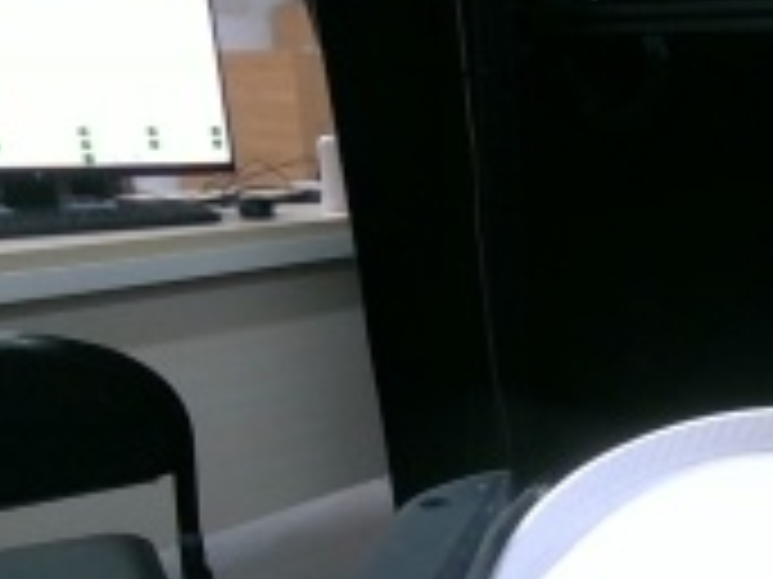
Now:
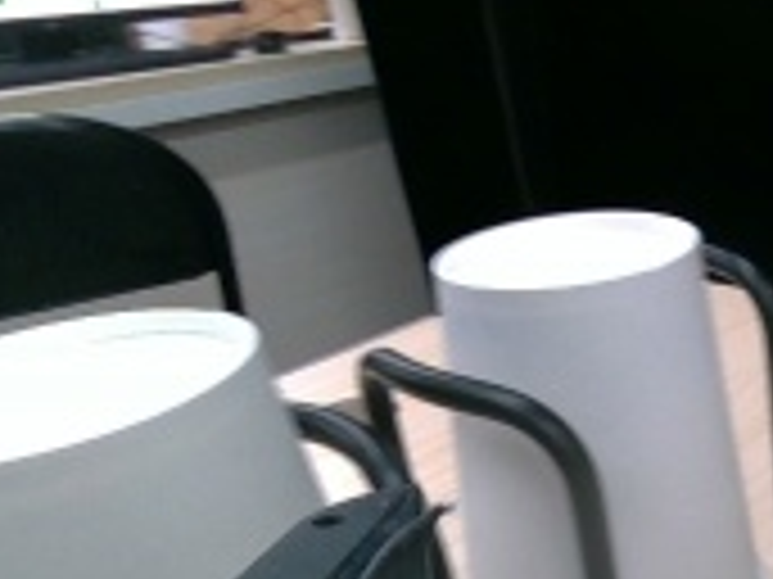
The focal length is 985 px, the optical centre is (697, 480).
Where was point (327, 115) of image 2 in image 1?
[304, 280]
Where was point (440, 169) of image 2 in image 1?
[414, 351]
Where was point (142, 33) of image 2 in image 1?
[130, 187]
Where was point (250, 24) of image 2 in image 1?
[239, 180]
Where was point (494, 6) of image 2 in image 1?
[483, 203]
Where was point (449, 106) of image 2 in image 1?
[429, 292]
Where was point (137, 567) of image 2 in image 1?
out of view
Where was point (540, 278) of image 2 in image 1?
out of view
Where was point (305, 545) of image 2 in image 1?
on the gripper
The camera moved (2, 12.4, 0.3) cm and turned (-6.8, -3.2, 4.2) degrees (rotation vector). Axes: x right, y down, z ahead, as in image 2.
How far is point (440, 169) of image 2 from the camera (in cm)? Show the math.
In image 1: (414, 351)
Lens distortion: small
Without the rotation = (414, 351) rotated by (6.8, 3.2, -4.2) degrees = (454, 252)
Shift in y = 252 - 169 = 83 px
Pixels from centre = 252 - 480 = -228 px
Depth = (focal length * move down - pixels from centre * move ahead) / shift = (985 * 12.4 - (-228) * 0.3) / 83 = (12214 - (-68.4)) / 83 = 12282.4 / 83 = 148.0 cm
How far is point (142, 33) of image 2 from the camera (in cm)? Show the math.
In image 1: (130, 187)
Lens distortion: small
Without the rotation = (130, 187) rotated by (6.8, 3.2, -4.2) degrees = (156, 108)
Shift in y = 108 - 33 = 75 px
Pixels from centre = 108 - 480 = -372 px
Depth = (focal length * move down - pixels from centre * move ahead) / shift = (985 * 12.4 - (-372) * 0.3) / 75 = (12214 - (-111.6)) / 75 = 12325.6 / 75 = 164.3 cm
